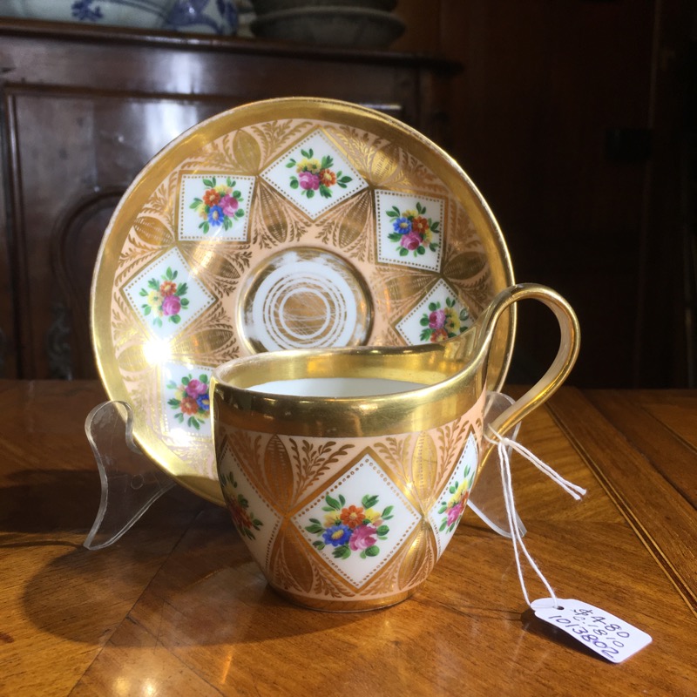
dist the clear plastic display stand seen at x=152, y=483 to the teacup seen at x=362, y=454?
113 millimeters

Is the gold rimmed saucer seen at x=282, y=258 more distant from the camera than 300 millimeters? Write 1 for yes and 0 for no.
1

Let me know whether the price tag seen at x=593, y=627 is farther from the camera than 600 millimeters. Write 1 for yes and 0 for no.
0

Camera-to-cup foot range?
312 millimeters

